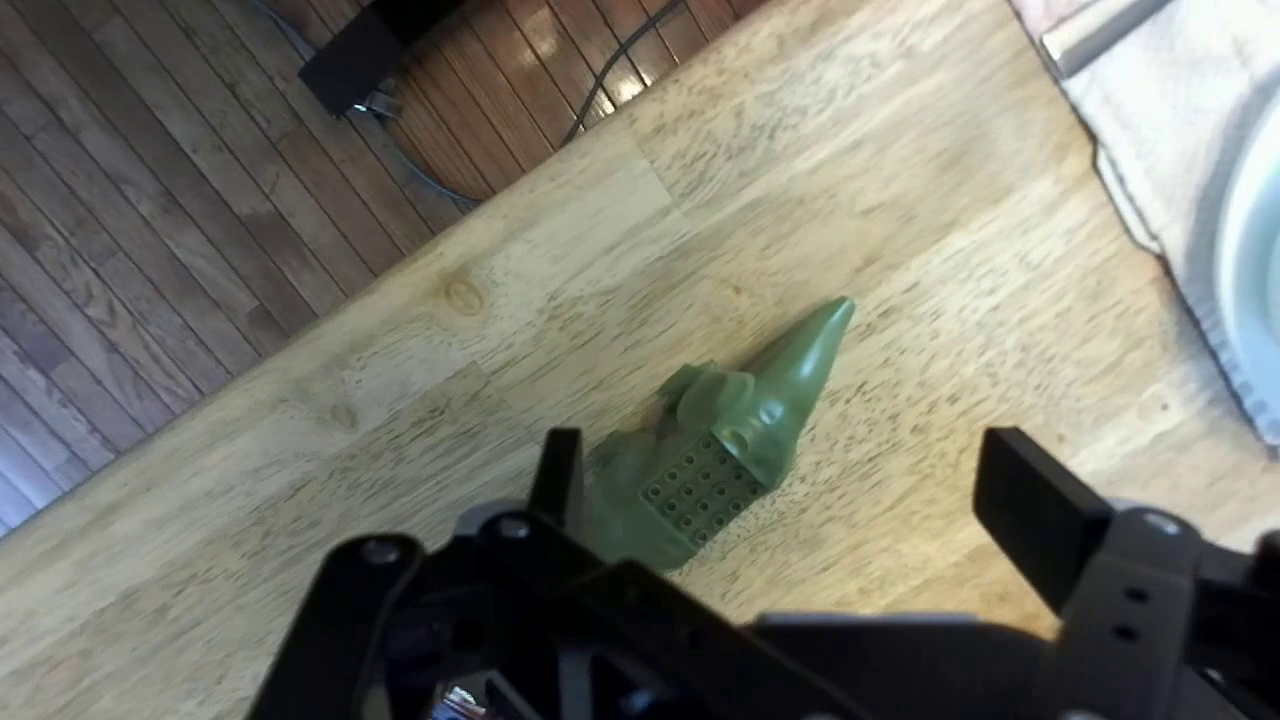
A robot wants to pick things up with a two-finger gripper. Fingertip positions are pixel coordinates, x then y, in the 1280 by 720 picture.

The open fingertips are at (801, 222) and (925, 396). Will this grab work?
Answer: No

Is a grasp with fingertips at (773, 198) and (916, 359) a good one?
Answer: No

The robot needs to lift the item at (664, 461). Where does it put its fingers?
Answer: [[656, 335], [786, 507]]

